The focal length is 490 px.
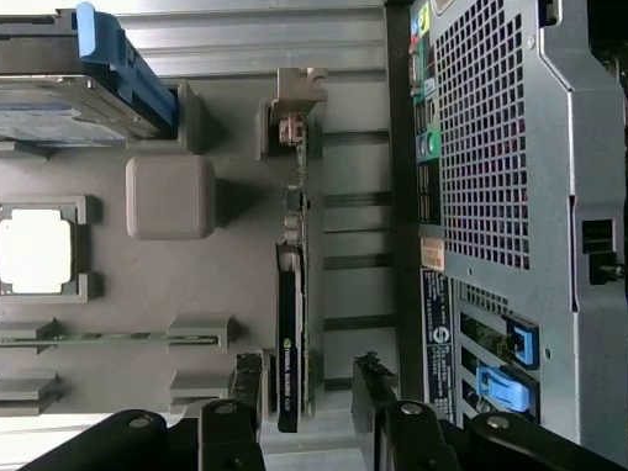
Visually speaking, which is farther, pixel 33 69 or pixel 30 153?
pixel 30 153

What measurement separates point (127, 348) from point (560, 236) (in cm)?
25.4

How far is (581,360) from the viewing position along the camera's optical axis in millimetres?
153

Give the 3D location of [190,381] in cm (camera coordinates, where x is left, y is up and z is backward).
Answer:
(7.6, -8.9, -29.6)

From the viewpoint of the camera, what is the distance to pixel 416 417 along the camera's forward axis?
0.339 ft

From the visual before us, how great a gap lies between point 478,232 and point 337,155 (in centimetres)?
12.1

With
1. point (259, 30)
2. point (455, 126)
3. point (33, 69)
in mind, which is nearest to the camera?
point (33, 69)

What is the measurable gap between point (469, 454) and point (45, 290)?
264 millimetres

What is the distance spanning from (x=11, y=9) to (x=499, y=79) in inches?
11.54

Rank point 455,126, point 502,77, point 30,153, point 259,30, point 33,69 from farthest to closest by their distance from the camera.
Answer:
1. point 259,30
2. point 30,153
3. point 455,126
4. point 502,77
5. point 33,69

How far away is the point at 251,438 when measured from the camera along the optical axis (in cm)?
9.2

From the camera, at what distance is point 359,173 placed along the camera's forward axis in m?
0.315

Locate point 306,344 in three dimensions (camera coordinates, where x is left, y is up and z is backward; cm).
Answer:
(0.4, -5.3, -23.9)

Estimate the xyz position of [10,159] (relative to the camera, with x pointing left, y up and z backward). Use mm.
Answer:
(188, 47, -288)

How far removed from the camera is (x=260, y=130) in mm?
268

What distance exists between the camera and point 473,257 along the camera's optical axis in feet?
0.741

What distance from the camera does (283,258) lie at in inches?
9.38

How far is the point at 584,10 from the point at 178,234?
155 mm

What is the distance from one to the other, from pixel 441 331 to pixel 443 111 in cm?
13.5

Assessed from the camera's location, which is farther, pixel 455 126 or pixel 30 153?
pixel 30 153

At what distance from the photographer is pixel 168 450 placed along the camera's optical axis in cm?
9.4

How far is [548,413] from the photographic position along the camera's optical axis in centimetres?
16.9

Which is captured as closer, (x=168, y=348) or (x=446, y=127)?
(x=446, y=127)
